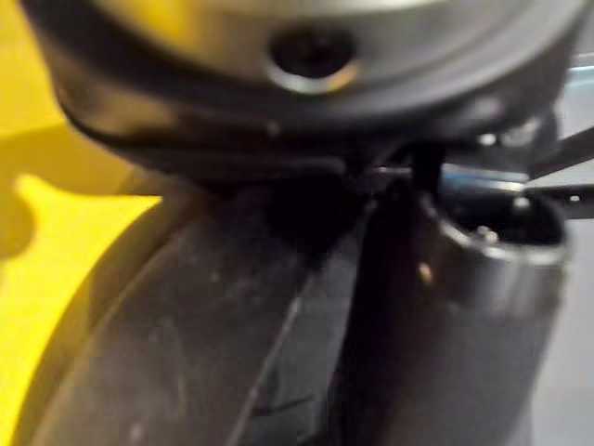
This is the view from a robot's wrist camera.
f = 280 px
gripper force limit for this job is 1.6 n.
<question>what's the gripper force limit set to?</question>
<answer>1.6 n</answer>
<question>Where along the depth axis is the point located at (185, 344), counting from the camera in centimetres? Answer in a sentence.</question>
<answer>I'd estimate 5.8 centimeters.</answer>
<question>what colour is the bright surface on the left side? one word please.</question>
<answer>yellow</answer>
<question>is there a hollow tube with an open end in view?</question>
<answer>yes, there's a dark tube with an open top on the right side.</answer>
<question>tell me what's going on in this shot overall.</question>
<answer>it's a blurry close-up of dark, shiny parts, with a rounded piece with a small round hole across the top and an open-ended tube on the right. behind them there's a bright area on the left and a pale grey one on the right.</answer>
